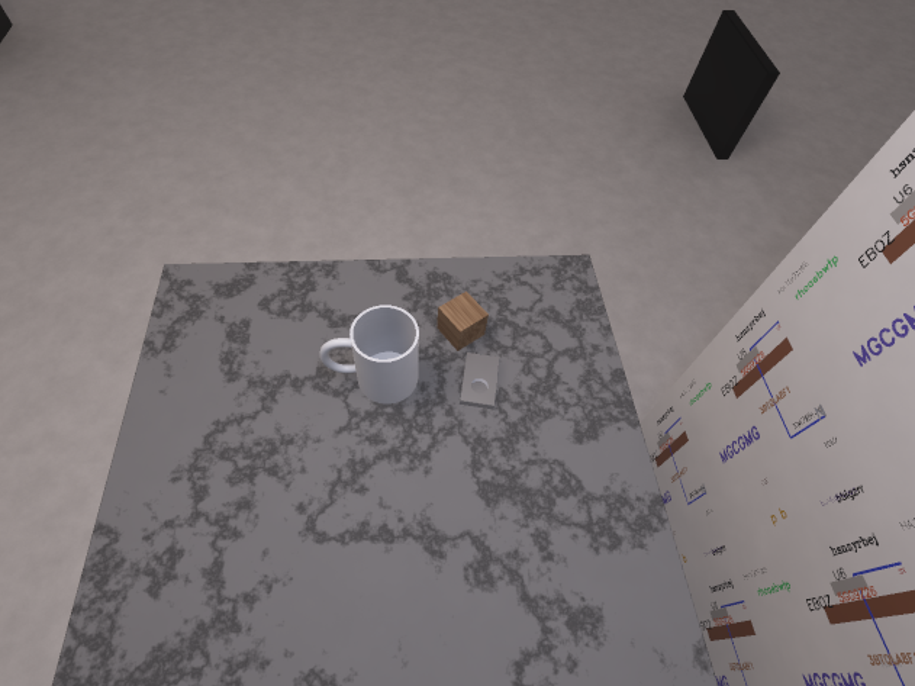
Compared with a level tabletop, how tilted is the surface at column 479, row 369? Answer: 0 degrees.
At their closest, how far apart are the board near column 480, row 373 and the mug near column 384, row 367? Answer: 5.3 centimeters.
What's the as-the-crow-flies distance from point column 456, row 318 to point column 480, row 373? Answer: 7.2 centimeters.
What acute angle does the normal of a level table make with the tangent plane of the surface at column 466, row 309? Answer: 90 degrees.
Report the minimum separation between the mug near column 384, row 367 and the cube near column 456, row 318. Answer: 5.5 centimeters.
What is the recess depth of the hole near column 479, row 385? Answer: 0.7 centimeters.
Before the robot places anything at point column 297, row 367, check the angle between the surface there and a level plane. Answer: 0 degrees.
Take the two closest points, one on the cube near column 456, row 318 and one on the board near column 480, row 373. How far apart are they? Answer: 1.2 centimeters.
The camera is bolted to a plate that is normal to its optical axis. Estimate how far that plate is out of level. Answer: 33 degrees.
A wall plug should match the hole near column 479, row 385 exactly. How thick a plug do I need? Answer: 2.0 centimeters.
